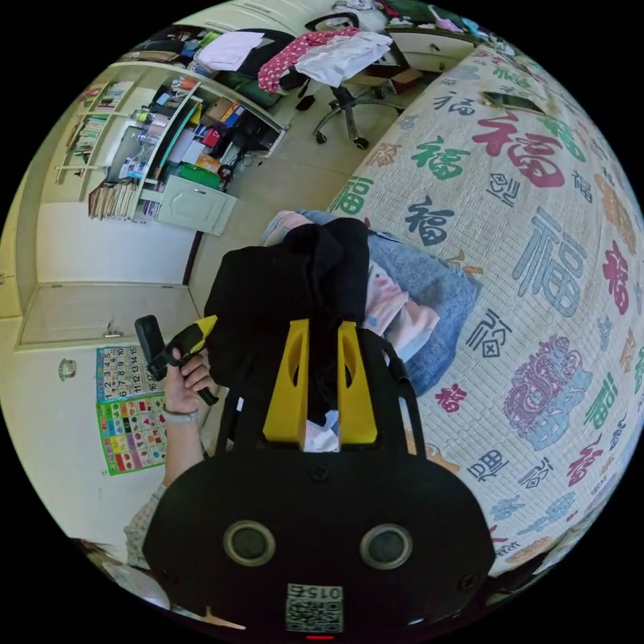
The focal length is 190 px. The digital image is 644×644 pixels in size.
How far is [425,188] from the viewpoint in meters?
0.21

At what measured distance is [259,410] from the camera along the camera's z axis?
0.07 metres

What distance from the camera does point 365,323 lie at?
0.472ft

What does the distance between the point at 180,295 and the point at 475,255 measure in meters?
2.31

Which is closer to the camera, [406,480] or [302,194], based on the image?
[406,480]

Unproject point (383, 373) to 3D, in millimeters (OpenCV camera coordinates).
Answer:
(27, 22, 81)

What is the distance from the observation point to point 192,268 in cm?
180.6

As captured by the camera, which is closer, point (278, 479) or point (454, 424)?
point (278, 479)

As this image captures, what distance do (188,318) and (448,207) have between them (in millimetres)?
1962

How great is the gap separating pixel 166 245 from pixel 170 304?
605 millimetres

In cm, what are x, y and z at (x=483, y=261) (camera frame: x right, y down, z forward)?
(20.5, -8.2, 18.3)

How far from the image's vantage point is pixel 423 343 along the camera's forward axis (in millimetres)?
135

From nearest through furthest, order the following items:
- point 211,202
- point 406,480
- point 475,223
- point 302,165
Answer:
point 406,480, point 475,223, point 302,165, point 211,202

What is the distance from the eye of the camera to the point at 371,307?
0.468ft

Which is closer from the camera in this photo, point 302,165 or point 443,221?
point 443,221

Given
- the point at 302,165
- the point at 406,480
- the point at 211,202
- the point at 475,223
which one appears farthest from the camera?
the point at 211,202

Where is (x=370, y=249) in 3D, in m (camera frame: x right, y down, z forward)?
(0.045, -0.074, 0.171)

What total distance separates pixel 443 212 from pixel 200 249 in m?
2.15

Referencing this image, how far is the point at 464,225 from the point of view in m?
0.19

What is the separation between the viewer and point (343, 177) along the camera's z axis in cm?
72.6

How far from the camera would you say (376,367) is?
8.4 centimetres

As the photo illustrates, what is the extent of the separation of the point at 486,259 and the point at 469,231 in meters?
0.04

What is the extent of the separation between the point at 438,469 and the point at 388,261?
161mm
